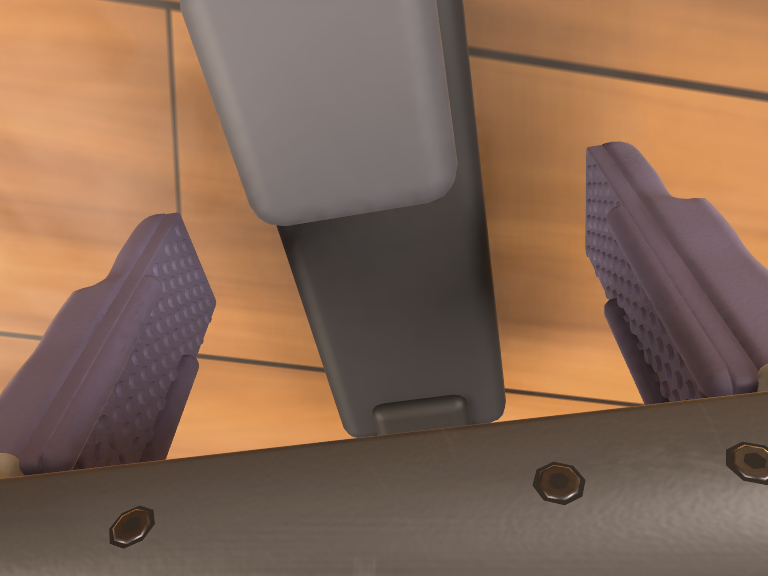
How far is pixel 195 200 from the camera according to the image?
0.192 meters

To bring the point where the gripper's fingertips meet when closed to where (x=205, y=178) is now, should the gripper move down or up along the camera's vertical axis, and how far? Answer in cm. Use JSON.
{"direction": "up", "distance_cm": 1.9}

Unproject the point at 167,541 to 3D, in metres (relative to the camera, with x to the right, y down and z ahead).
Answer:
(-0.021, 0.025, 0.062)

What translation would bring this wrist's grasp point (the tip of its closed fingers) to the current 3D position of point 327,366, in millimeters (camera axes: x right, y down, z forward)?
(-16, 36, 20)

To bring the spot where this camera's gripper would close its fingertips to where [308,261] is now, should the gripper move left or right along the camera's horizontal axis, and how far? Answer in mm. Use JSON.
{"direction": "left", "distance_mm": 19}

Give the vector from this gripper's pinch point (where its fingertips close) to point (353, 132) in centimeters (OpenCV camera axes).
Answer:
(-0.5, -1.1, -5.3)

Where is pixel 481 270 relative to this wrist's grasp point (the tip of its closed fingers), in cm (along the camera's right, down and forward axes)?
(2.3, 1.0, 0.0)

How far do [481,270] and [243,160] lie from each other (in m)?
0.070

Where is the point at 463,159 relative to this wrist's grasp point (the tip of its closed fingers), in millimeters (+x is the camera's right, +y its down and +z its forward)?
(17, -14, -17)

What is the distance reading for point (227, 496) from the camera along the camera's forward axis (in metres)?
0.066

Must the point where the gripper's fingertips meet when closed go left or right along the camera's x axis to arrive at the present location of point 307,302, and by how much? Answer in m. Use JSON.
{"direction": "left", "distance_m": 0.020}

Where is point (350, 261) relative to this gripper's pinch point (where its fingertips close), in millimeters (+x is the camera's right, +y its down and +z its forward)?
(-9, 8, -2)

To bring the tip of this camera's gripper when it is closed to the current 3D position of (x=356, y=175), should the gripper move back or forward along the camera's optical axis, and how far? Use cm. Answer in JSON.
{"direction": "back", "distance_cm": 4.9}

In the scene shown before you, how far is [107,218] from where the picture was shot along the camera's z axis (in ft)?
0.644

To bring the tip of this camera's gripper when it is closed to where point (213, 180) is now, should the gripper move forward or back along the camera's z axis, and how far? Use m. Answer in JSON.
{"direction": "forward", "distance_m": 0.035}

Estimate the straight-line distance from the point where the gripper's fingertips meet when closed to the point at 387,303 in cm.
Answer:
1.9

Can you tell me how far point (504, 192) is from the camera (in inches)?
7.46

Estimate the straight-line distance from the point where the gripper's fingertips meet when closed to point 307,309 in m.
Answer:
0.029

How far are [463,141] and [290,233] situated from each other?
0.045 metres

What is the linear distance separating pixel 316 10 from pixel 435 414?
118 millimetres
